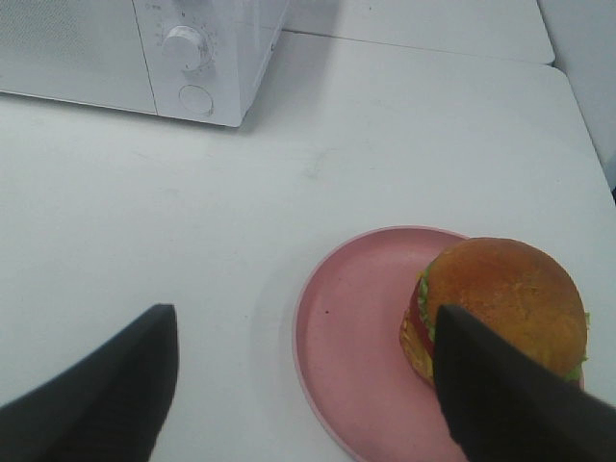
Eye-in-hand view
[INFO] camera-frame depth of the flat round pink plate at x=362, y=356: 0.368 m
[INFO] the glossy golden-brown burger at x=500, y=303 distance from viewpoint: 0.302 m
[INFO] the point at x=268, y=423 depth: 0.338 m
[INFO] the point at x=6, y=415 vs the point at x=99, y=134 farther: the point at x=99, y=134
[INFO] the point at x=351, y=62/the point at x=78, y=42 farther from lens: the point at x=351, y=62
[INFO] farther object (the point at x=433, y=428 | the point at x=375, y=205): the point at x=375, y=205
